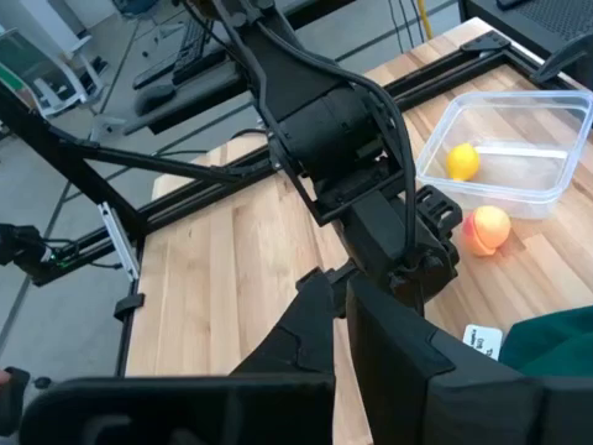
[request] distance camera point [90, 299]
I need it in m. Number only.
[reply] 2.178
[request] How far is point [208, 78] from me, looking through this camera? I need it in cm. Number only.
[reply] 102.0
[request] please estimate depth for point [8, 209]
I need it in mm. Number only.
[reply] 3599
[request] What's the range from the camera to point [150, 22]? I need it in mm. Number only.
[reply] 4441
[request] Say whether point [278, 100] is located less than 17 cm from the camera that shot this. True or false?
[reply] False
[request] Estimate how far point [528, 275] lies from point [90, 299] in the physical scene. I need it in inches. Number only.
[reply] 88.9
